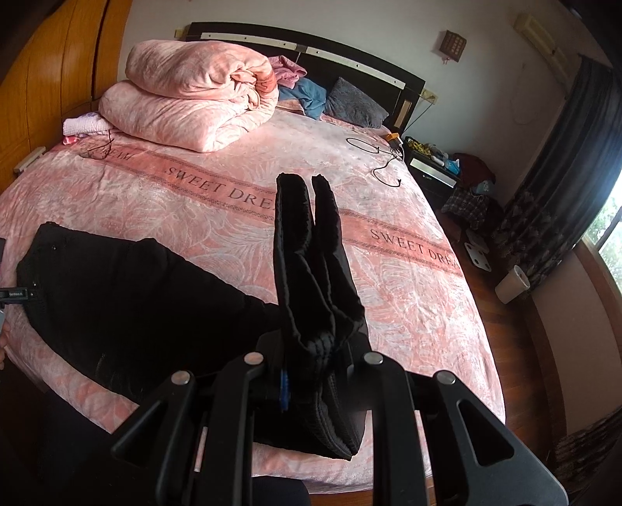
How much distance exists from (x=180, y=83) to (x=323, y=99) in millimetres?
1071

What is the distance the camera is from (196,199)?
507 millimetres

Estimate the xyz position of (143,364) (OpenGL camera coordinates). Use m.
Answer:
(-0.218, -0.141, -0.226)

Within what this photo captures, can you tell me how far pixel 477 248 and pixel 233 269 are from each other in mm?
2309

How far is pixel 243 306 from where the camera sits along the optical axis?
1.125 feet

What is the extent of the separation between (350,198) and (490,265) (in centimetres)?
194.9

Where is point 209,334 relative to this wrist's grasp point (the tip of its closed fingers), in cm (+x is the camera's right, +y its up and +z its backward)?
(-14.3, -7.2, -16.4)

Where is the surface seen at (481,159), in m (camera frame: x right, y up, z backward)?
(1.658, 0.945, -1.777)

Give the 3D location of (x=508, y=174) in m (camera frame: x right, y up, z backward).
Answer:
(2.122, 0.867, -1.819)

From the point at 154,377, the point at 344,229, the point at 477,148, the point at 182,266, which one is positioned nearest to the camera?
the point at 154,377

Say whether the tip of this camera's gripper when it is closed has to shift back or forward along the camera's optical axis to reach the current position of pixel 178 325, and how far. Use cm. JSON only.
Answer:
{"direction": "forward", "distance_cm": 15.4}

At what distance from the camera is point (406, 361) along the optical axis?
1.277ft

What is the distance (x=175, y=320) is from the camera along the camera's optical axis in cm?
28.6

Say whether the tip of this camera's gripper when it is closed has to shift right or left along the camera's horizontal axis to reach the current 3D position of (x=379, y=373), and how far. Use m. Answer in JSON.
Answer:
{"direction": "right", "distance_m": 0.020}

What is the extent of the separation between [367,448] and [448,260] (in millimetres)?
639

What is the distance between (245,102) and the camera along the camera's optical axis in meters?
0.773

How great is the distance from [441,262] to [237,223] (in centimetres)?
60.6

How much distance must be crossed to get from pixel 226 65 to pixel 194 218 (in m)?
0.499

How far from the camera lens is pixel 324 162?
85.3cm

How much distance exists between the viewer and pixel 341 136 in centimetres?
118.8

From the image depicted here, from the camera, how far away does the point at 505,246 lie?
1875 mm

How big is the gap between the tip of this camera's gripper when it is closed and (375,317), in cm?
33.9

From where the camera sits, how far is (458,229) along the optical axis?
1495mm

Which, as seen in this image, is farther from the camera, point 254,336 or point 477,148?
point 477,148

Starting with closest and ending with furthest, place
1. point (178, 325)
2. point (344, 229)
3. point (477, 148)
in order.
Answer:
point (178, 325) → point (344, 229) → point (477, 148)

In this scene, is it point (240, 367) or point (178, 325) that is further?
point (178, 325)

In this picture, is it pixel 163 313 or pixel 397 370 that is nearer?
pixel 397 370
